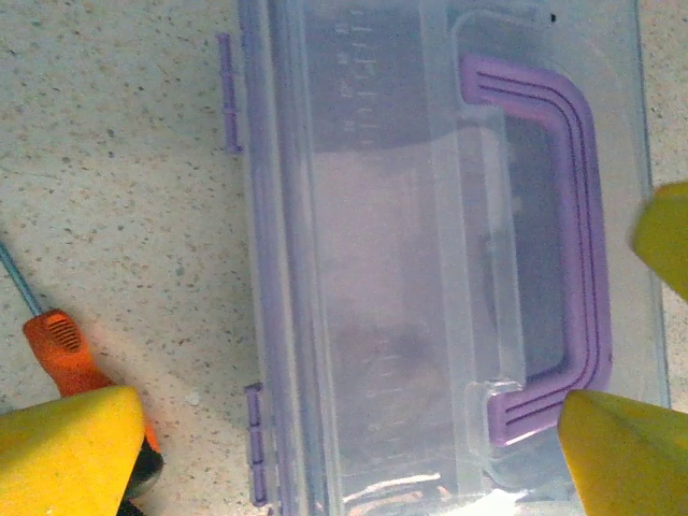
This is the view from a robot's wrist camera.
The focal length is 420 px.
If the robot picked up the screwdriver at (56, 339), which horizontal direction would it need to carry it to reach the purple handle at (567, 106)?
Right
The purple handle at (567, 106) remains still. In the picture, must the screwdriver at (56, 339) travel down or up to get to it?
Up
